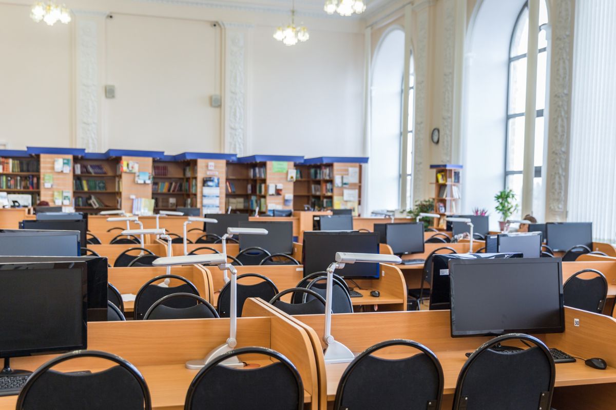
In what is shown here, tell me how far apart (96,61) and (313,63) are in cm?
533

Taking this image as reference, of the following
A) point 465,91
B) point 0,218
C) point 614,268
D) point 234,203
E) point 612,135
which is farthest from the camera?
point 234,203

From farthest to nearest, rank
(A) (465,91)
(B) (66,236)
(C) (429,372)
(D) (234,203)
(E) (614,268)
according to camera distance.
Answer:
(D) (234,203)
(A) (465,91)
(E) (614,268)
(B) (66,236)
(C) (429,372)

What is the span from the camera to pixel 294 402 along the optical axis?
2.04m

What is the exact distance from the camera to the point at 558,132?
837cm

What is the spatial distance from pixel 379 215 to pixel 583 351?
11.1 metres

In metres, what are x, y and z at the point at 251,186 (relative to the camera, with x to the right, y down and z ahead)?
(-1.37, -0.44, 14.09)

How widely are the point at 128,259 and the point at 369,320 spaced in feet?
9.80

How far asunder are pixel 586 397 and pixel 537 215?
707 cm

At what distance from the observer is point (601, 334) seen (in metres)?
2.78

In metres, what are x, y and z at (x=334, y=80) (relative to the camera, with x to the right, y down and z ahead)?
(0.70, -3.28, 15.23)

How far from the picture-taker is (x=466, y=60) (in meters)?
11.1

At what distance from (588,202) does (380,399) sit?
679 cm

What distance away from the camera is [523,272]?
2.93 meters

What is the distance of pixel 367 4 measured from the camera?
1447cm

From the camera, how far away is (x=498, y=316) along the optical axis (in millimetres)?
2869

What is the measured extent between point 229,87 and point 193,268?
415 inches

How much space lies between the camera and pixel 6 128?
12852mm

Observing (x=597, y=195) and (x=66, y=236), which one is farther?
(x=597, y=195)

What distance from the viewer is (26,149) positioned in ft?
40.1

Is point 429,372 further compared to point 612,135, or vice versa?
point 612,135

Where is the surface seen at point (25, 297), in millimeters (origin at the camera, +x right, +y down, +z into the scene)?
(-1129, 370, 2307)
